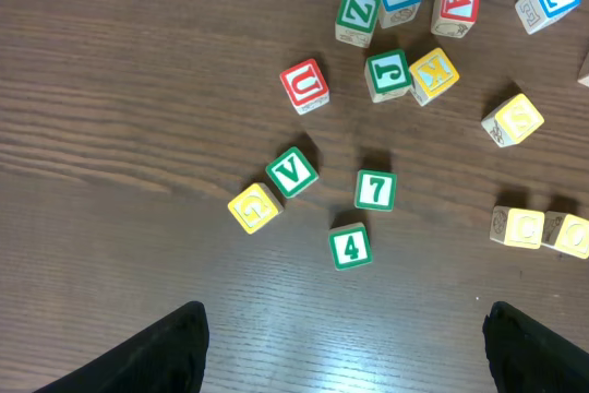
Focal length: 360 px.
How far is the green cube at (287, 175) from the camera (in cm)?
28.1
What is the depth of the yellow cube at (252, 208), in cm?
28.3
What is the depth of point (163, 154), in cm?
30.8
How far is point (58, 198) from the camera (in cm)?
30.8
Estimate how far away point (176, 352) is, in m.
0.080
